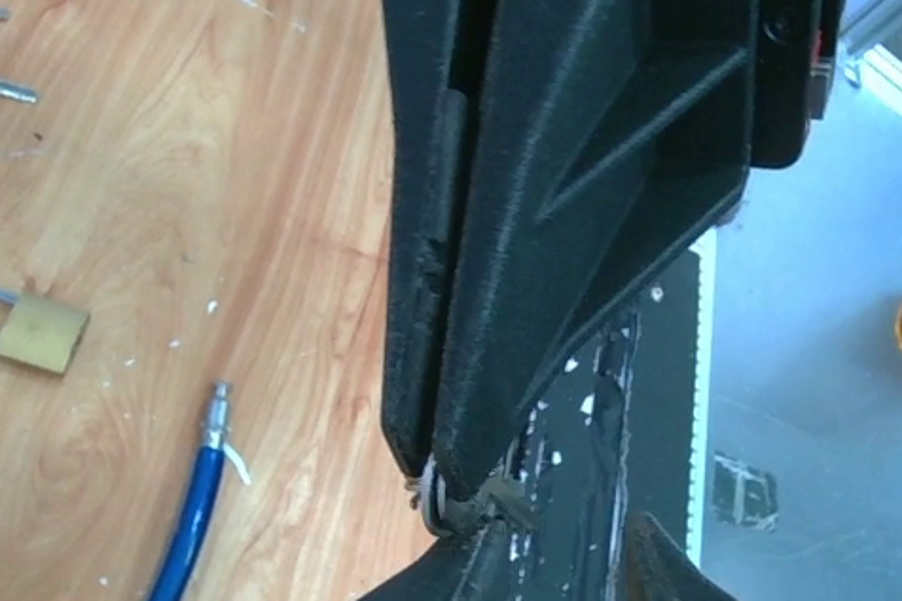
**Suppose the photo fades out column by column, beginning on the left. Is the brass padlock gone before the middle of the picture?**
yes

**Would the brass padlock have to move leftward in the picture to reach its centre?**
no

